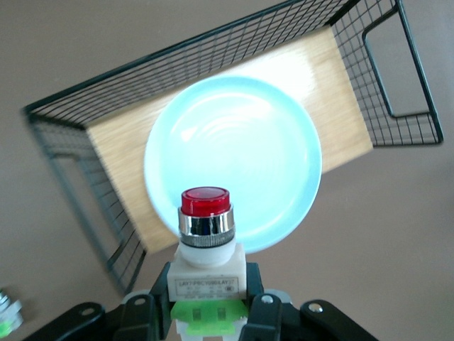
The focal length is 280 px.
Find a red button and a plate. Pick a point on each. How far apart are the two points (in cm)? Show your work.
Red button: pixel (201, 202), depth ≈ 12.1 cm
Plate: pixel (232, 133), depth ≈ 30.2 cm
Gap in the image plane ≈ 5.9 cm
Depth gap = 30.2 - 12.1 = 18.1 cm
Distance = √(gap in the image plane² + depth gap²) = √(5.9² + 18.1²) = 19.0 cm
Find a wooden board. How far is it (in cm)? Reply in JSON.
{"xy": [306, 67], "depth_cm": 31.1}
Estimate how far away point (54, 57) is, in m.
0.410
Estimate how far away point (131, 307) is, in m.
0.111
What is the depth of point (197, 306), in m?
0.129
